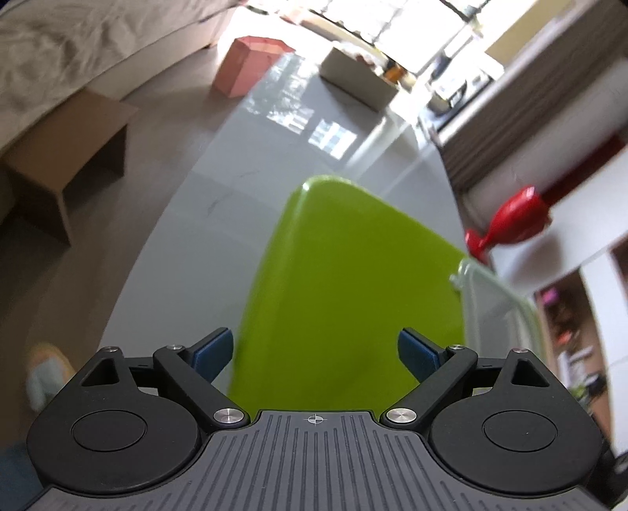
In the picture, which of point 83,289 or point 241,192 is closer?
point 241,192

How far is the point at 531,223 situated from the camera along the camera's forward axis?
1190 mm

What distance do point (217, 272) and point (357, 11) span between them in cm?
331.3

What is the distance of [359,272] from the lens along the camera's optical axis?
0.550ft

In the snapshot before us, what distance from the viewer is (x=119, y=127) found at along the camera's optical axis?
0.505 metres

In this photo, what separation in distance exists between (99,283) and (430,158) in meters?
0.949

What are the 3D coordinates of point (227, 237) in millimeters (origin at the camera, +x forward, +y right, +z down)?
(321, -98, -24)

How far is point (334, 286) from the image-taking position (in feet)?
0.511

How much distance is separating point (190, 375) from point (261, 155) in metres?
0.391

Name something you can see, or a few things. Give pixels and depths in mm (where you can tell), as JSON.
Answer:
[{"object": "grey table", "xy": [251, 157], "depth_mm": 404}, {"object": "cardboard box", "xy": [67, 138]}, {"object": "clear lid", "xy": [499, 311]}, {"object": "red vase", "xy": [510, 228], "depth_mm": 1282}, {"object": "pink box", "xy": [251, 63], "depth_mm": 983}, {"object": "lime-green container", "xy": [353, 283], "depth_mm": 162}]

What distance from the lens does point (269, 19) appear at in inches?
80.15

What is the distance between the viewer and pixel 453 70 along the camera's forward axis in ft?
7.450

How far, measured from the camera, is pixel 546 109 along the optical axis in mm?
1232

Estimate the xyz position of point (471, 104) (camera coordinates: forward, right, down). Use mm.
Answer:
(1486, 1005, -982)

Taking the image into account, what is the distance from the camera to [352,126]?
62.9 centimetres

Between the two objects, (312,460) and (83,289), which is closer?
(312,460)

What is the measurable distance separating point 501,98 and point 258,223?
176.8 cm

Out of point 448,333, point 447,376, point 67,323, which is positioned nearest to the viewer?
point 447,376
